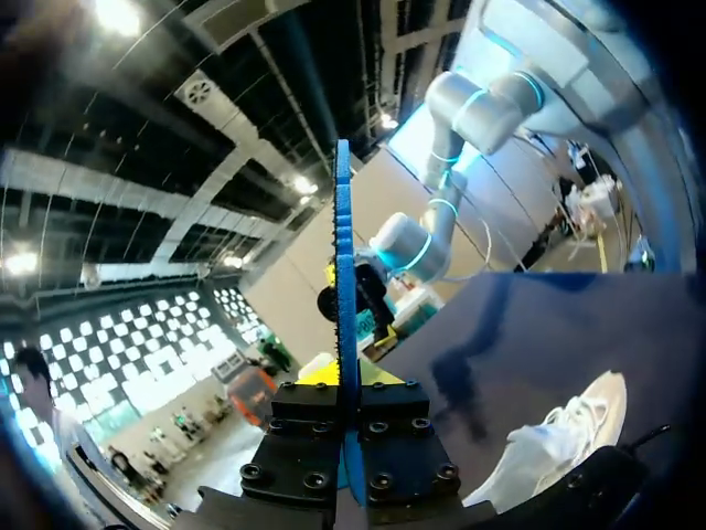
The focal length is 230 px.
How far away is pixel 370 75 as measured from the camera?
4.681 m

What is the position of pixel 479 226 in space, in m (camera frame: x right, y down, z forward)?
(1.256, -0.428, 2.009)

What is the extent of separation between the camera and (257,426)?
2.893 meters

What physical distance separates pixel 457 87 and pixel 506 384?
0.593 m

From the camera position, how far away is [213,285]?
775.2 centimetres

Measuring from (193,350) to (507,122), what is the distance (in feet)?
28.444

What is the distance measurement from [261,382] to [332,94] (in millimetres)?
6592

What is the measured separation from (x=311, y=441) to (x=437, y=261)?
53.0cm

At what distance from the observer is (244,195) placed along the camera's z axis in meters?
6.389

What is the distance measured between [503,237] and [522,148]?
1225mm

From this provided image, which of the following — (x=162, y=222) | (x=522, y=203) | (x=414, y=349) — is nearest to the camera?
(x=414, y=349)

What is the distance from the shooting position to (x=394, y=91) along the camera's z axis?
17.982ft

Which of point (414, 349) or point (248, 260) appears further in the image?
point (248, 260)

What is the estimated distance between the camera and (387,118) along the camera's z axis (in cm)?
631.4

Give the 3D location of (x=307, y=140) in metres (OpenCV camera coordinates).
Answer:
(-1.272, -3.795, 5.990)

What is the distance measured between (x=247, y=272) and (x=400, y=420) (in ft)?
29.909

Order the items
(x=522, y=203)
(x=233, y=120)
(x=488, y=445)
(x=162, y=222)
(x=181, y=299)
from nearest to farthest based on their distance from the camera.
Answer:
(x=488, y=445), (x=522, y=203), (x=233, y=120), (x=162, y=222), (x=181, y=299)

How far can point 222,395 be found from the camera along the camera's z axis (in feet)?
19.938

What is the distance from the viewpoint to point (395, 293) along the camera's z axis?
7.387ft

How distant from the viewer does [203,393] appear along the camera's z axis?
5.627 metres

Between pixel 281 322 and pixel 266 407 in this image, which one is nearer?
pixel 281 322

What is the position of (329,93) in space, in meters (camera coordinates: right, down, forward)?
(-0.546, -4.510, 4.667)

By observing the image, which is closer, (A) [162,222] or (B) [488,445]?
(B) [488,445]
